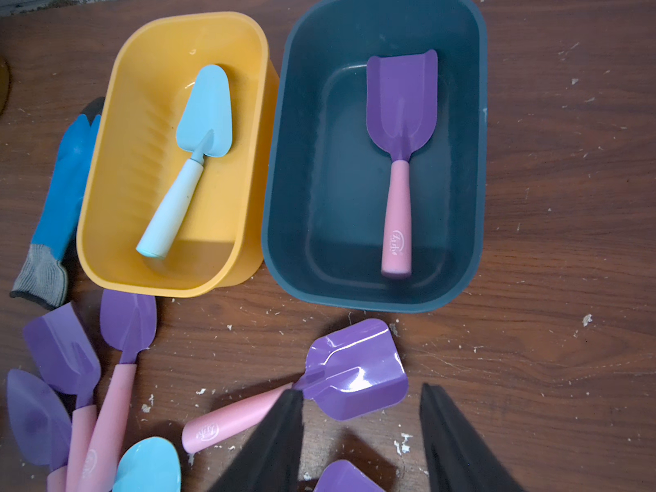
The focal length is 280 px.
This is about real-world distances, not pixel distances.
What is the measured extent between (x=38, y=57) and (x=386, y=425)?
677 millimetres

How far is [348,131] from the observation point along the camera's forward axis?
0.288m

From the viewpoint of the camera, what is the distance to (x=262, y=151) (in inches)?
9.94

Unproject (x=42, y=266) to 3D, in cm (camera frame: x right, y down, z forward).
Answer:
(-32.6, 2.2, 34.4)

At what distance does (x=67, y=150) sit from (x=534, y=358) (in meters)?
0.538

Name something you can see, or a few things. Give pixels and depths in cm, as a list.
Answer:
- purple scoop [355, 370]: 23.6 cm

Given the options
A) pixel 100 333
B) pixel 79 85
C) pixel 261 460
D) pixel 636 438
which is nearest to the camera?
pixel 261 460

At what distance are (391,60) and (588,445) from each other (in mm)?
351

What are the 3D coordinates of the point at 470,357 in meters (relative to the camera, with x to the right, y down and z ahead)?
(0.125, 0.091, 0.232)

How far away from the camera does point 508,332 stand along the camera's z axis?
0.228 m

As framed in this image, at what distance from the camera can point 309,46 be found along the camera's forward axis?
0.856ft

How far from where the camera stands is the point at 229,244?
304 mm

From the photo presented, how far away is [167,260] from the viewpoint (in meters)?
0.308

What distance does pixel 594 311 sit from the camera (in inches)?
8.43

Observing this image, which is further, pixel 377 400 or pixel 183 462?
pixel 183 462

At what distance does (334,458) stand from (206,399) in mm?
137

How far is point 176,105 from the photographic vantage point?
13.28 inches

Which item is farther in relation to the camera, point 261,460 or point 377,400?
point 377,400
